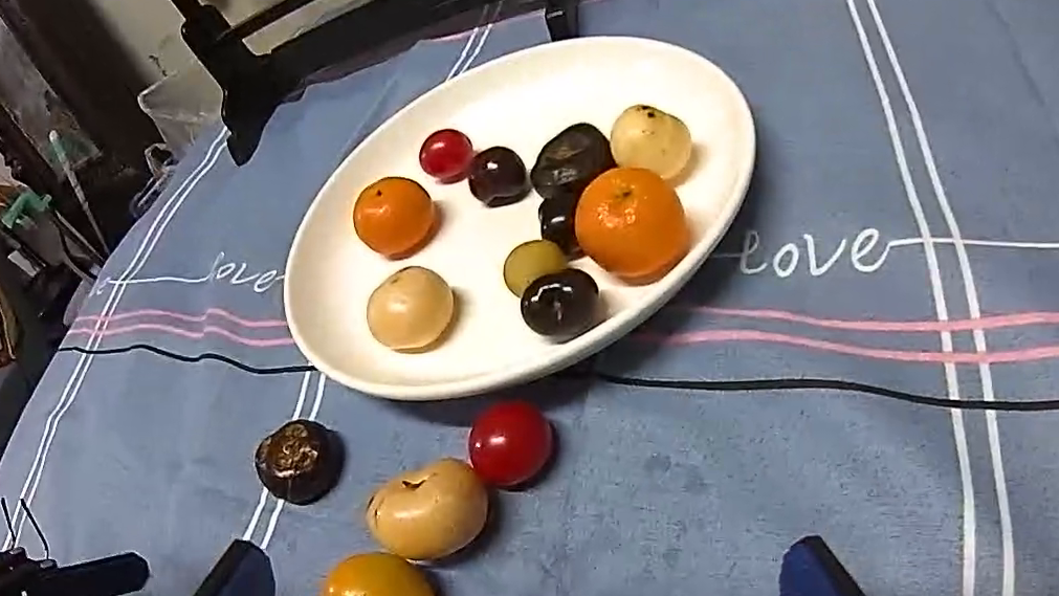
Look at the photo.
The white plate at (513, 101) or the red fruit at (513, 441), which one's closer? The nearer one is the red fruit.
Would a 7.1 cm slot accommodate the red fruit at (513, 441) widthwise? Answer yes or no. Yes.
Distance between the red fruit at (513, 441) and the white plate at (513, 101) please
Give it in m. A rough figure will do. About 0.24 m.
